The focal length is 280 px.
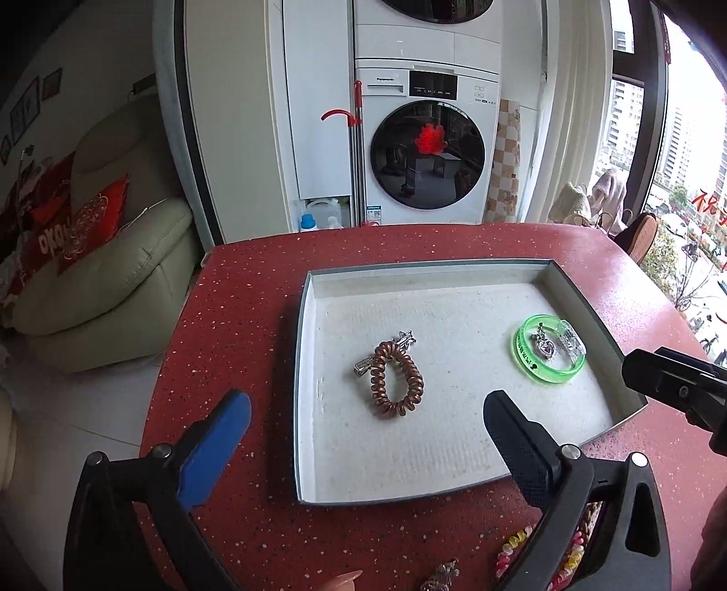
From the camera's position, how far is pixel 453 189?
113.0 centimetres

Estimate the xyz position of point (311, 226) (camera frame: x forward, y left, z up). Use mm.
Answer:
(1100, 228, 347)

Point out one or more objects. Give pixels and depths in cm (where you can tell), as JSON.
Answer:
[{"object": "silver clip", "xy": [405, 339], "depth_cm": 24.3}, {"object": "heart pendant", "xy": [545, 348], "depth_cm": 22.8}, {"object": "brown coil hair tie", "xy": [394, 381]}, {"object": "washing machine", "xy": [423, 150], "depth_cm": 99.8}, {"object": "shallow white tray", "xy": [318, 282], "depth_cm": 28.0}, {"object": "sofa", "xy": [114, 273]}]

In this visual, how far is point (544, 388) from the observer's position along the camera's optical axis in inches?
8.01

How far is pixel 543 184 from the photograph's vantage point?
0.974 meters

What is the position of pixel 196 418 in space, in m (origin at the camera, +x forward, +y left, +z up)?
(0.198, 0.147, -0.094)

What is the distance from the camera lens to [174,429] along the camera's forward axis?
0.189 metres

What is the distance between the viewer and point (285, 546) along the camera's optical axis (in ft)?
0.429

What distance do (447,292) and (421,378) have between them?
122 millimetres

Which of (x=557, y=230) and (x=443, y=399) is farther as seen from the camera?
(x=557, y=230)

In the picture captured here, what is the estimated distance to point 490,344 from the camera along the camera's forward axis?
241 mm

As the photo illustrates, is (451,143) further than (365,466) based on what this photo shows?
Yes

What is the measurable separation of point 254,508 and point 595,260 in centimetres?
55.9

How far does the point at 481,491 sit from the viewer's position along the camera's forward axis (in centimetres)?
15.4

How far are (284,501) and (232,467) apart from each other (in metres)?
0.049

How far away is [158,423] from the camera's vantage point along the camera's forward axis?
7.44 inches

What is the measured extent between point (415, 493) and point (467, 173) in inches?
48.83

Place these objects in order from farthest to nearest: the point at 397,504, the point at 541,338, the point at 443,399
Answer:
the point at 541,338 > the point at 443,399 > the point at 397,504
